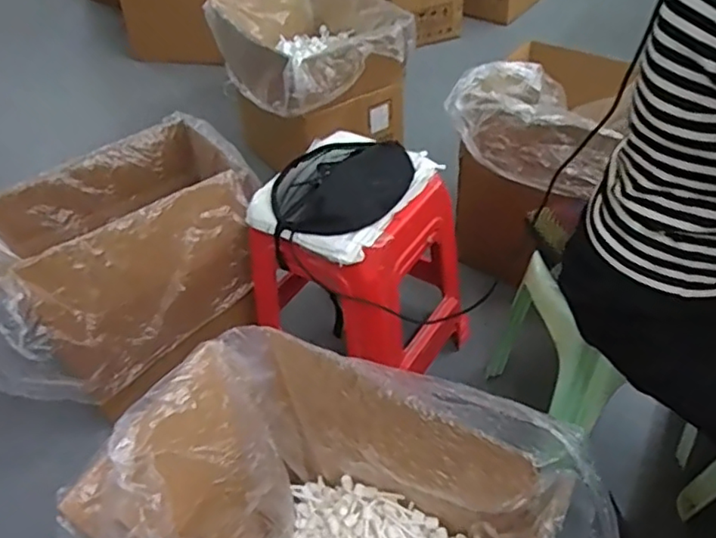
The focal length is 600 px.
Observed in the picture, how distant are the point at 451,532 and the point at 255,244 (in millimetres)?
591

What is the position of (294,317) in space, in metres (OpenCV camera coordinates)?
(-0.149, 0.115, 1.426)

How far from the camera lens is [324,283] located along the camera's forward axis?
104.7 cm

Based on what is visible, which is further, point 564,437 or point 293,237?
point 293,237

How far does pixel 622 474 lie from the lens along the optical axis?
3.972 ft

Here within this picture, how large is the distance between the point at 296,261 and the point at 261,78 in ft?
2.581

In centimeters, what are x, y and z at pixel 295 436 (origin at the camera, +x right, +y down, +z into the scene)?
(-10.3, 27.7, 99.5)

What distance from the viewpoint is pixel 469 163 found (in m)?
1.406

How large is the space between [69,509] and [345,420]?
35.6 centimetres

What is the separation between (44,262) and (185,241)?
238 mm

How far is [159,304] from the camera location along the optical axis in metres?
1.165

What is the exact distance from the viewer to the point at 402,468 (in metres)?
0.824

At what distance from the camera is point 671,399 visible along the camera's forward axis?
76.1 centimetres

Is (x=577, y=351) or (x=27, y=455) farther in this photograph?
(x=27, y=455)

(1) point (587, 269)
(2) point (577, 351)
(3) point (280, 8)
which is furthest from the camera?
(3) point (280, 8)

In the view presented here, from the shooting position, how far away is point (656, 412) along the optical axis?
1202 mm

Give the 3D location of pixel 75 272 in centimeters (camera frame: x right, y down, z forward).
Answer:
(-48.1, 0.7, 104.9)

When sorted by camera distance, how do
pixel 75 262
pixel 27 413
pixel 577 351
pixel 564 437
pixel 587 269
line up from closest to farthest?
pixel 564 437 → pixel 587 269 → pixel 577 351 → pixel 75 262 → pixel 27 413

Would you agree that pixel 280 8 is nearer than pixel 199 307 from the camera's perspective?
No

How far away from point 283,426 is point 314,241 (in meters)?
0.303

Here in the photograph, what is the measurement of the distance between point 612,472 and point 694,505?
0.178 m

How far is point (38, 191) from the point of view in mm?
1186

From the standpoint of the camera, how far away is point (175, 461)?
0.802m
